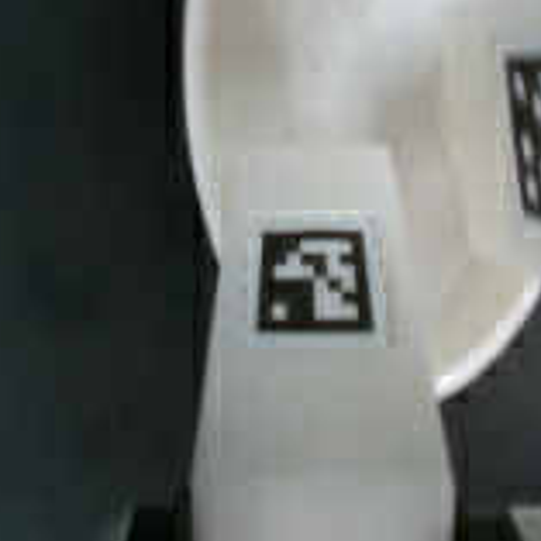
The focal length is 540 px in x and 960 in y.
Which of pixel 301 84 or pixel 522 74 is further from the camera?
pixel 301 84

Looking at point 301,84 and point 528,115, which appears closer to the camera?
point 528,115

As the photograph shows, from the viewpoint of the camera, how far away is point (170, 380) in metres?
0.17

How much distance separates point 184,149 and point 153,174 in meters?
0.01

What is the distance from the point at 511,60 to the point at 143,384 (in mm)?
120

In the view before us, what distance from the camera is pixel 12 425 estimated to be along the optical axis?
178mm

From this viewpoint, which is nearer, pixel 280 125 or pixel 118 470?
pixel 280 125

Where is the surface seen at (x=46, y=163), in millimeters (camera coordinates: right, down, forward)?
(-67, -18, 165)

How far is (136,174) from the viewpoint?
165mm

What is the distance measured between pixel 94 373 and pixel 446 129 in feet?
0.38

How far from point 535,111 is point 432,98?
0.05m

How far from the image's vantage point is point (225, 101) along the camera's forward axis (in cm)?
15.2

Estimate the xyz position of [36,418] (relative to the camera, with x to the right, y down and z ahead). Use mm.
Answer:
(-75, 27, 177)

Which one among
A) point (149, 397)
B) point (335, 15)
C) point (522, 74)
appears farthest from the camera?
point (149, 397)

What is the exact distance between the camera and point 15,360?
17.5 centimetres

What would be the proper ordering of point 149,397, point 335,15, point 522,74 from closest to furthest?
point 522,74
point 335,15
point 149,397

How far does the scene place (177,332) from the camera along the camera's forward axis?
0.17 m

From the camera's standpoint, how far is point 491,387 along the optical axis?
17.4 centimetres

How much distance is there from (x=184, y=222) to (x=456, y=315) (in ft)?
0.27

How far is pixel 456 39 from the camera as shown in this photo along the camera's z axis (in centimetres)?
12.4

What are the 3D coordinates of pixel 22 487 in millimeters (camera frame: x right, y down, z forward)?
(-81, 40, 181)

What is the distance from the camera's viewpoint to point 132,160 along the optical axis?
165 millimetres

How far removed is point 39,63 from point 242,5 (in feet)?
0.20
